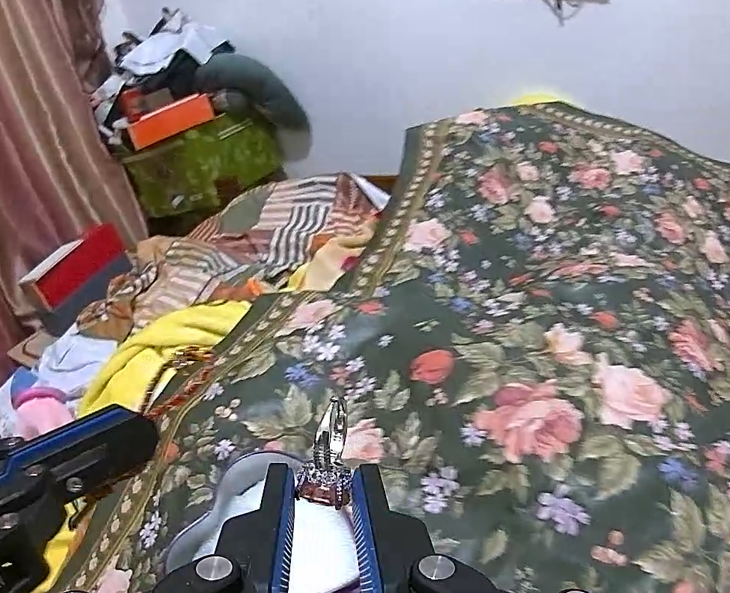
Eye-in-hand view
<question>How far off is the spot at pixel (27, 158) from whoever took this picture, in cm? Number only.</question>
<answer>134.0</answer>
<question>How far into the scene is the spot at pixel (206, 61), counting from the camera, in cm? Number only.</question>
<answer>137.2</answer>
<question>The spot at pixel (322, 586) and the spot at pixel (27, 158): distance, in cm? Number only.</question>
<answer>182.0</answer>
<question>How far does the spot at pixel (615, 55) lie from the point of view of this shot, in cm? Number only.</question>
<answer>108.9</answer>
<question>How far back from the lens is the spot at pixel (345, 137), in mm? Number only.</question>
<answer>1676</answer>
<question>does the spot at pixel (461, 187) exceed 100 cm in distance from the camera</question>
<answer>No.</answer>
